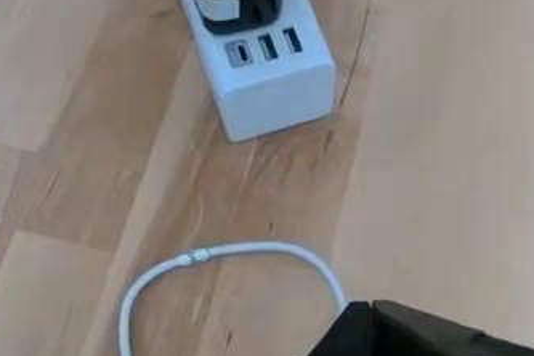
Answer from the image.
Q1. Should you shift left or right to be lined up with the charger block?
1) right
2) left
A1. 2

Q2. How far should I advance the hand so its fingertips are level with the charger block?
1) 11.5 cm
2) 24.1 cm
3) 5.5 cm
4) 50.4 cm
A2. 1

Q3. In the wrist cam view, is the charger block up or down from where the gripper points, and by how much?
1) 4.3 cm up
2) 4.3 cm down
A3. 1

